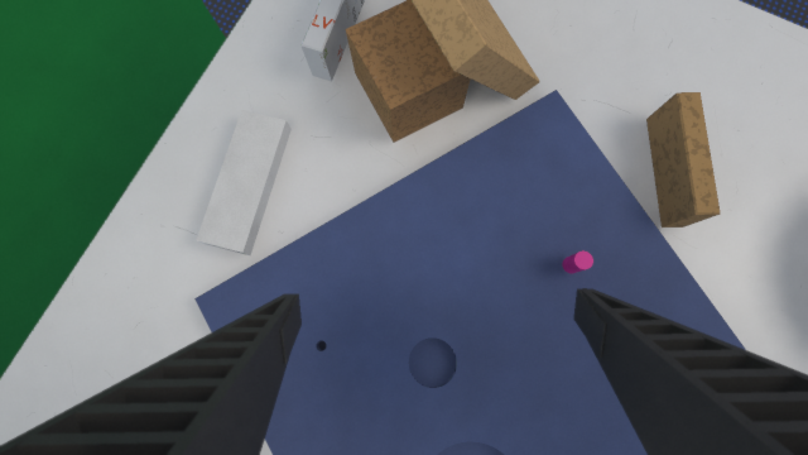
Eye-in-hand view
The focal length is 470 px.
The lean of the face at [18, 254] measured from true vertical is 0°.
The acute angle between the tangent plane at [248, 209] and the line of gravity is 89°.
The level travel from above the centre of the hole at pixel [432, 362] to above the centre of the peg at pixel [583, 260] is 0.084 metres.
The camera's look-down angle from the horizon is 78°.
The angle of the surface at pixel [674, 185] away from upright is 0°.
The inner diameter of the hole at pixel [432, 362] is 0.023 metres.
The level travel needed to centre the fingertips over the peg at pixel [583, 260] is 0.075 metres.
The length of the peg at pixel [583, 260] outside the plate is 0.017 metres.
